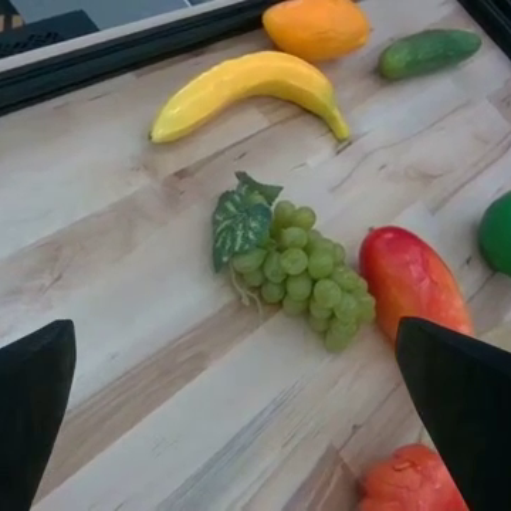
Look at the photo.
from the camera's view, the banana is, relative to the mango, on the left.
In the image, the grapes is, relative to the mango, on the left.
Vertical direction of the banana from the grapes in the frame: up
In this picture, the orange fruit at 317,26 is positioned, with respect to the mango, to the left.
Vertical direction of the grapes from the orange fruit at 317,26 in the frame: down
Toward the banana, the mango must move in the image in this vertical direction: up.
